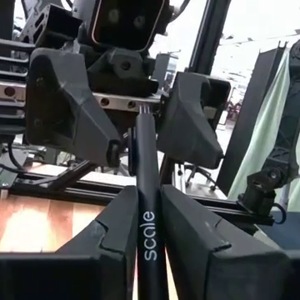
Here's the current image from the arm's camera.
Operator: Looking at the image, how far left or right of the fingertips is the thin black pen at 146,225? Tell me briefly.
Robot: 4 mm to the left.
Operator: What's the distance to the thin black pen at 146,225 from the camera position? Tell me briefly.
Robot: The thin black pen at 146,225 sits about 92 mm away.
